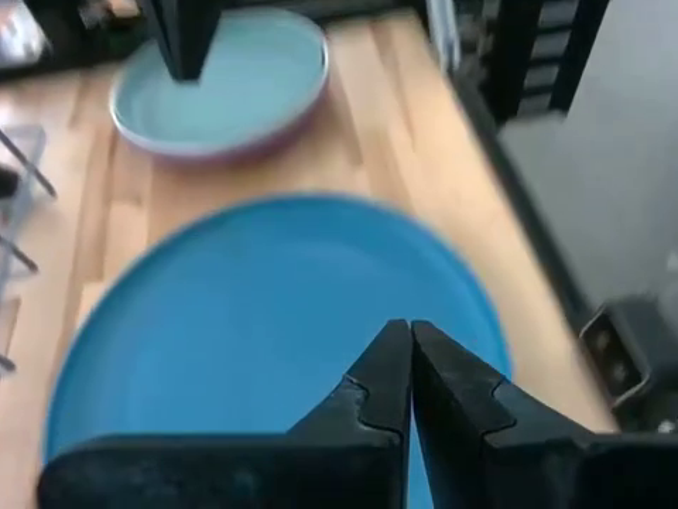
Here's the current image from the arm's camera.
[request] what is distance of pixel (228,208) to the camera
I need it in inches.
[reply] Depth: 13.5 inches.
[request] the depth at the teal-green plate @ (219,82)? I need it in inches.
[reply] Maybe 17.2 inches.
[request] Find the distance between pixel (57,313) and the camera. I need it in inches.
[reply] Close to 12.8 inches.
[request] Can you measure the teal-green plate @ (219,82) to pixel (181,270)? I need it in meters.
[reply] ~0.203 meters
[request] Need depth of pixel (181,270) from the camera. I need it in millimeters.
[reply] 331 millimeters.
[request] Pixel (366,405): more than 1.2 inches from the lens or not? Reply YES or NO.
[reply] YES
